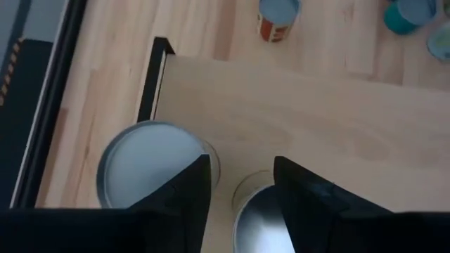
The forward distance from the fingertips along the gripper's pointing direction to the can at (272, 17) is 28.3 centimetres.
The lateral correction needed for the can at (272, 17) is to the right.
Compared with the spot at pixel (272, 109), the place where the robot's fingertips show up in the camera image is lower.
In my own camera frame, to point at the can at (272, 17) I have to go up.
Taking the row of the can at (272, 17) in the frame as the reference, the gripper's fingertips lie below it.
